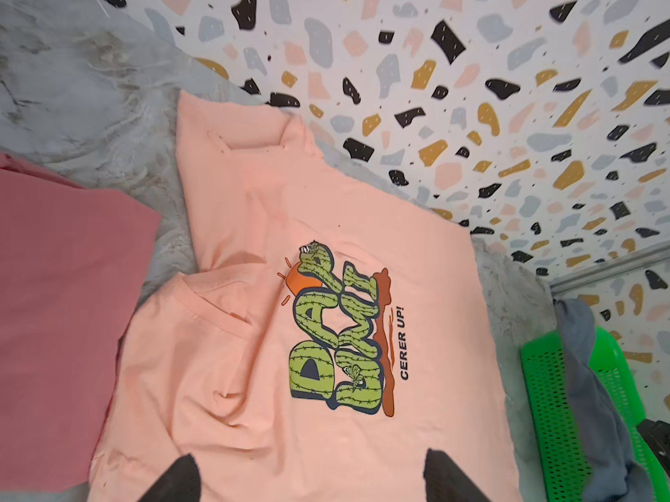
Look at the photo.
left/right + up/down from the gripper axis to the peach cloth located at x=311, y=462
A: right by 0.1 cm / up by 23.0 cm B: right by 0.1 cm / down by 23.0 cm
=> B
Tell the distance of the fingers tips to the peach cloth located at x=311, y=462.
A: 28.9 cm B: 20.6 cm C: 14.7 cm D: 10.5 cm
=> A
